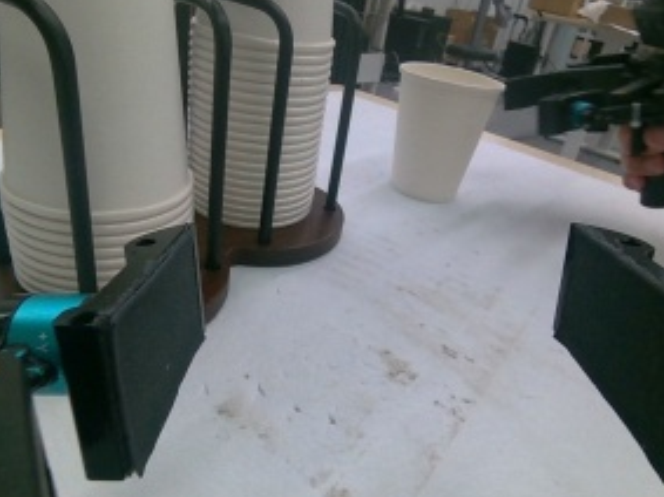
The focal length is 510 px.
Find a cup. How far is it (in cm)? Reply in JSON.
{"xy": [442, 130], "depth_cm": 36.0}
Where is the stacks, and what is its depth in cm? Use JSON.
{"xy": [104, 123], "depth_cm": 17.6}
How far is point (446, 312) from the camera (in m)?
0.27
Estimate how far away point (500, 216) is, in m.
0.39
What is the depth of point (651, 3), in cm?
33.0
